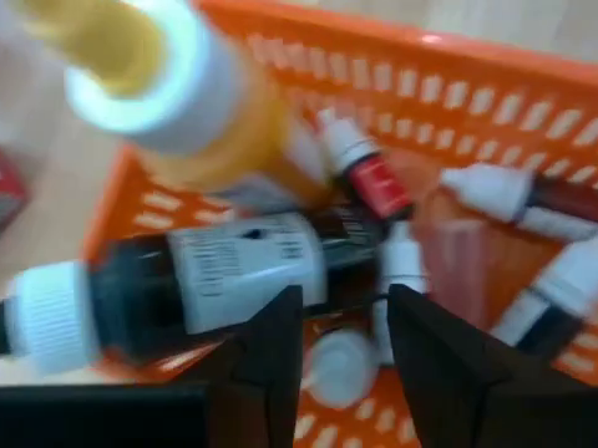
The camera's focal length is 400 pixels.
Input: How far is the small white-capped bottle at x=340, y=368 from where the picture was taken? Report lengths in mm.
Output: I'd estimate 117mm.
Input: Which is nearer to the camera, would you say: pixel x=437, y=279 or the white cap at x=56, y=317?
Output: The white cap at x=56, y=317 is closest.
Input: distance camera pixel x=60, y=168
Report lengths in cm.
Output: Roughly 20cm from the viewpoint.
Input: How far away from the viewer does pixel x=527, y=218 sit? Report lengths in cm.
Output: Maybe 12cm.
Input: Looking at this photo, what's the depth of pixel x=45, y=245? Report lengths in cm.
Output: It's 19cm away.
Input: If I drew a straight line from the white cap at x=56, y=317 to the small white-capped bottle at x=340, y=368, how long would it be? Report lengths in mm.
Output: 75mm or so.
